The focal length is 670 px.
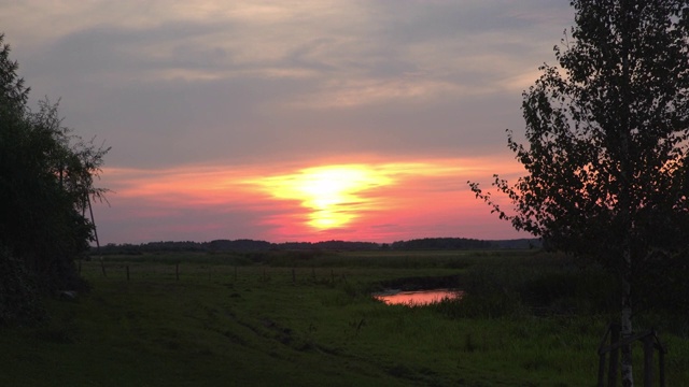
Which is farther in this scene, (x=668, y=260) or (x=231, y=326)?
(x=231, y=326)

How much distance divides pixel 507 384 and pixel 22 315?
1850 cm

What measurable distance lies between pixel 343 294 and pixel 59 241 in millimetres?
24542

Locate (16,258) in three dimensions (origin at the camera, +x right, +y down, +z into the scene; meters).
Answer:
(-13.95, 2.77, 28.69)

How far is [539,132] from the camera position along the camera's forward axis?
16.2 metres

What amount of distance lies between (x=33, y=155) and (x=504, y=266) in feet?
155

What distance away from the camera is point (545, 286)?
54.2m

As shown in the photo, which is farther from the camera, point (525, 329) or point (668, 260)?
point (525, 329)

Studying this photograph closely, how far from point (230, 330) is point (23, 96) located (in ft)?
85.3

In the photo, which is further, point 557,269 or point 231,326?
point 557,269

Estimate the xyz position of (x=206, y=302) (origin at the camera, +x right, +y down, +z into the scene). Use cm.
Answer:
(-900, 711, 4384)

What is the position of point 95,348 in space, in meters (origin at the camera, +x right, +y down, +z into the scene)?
(-8.67, 5.41, 23.45)

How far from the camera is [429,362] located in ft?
80.5

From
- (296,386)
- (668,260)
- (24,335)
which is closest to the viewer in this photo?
(668,260)

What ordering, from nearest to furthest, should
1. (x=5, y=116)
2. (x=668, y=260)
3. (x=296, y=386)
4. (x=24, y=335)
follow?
(x=668, y=260) < (x=296, y=386) < (x=24, y=335) < (x=5, y=116)

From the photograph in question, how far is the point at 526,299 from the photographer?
52656mm

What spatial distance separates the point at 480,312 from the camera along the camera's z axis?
3916cm

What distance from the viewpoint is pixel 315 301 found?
49.2 metres

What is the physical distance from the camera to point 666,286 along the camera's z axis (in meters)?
14.6

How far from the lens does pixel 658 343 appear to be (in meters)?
15.4

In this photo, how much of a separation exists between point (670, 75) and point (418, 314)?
26.5m

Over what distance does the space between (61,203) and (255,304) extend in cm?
1497

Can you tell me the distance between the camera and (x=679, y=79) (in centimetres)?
1472
